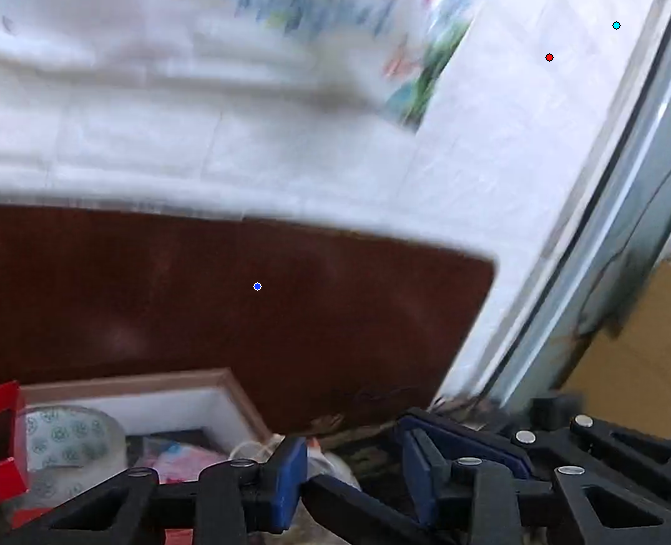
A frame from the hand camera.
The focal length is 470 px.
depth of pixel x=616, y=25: 52 centimeters
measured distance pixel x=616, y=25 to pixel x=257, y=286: 62 centimeters
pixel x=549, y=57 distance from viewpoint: 47 centimeters
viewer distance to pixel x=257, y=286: 34 centimeters
